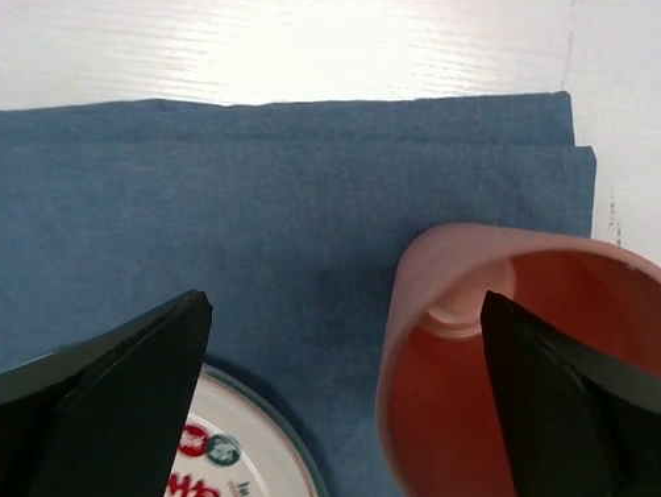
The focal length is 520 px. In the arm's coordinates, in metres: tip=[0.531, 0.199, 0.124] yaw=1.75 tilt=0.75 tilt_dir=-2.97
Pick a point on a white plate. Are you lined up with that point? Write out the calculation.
White plate: pixel (244, 495)
Spot straight below the gripper: (352, 253)
Offset right in the image ≈ -0.055 m
Offset up in the image ≈ -0.126 m
Image right, in the arm's axes = (cos(yaw), sin(yaw)) = (cos(1.75), sin(1.75)) = (-0.178, 0.984)
Image up, in the arm's axes = (-sin(yaw), cos(yaw)) = (-0.984, -0.178)
Move = offset right * image right + offset up * image up = -0.055 * (-0.178, 0.984) + (-0.126) * (-0.984, -0.178) = (0.134, -0.032) m
Goal = tip + move = (0.531, 0.199) + (0.134, -0.032) = (0.665, 0.167) m
Length of the move = sqrt(0.134^2 + (-0.032)^2) = 0.138 m
Lined up (within 0.02 m)? 0.138 >= 0.02, so no
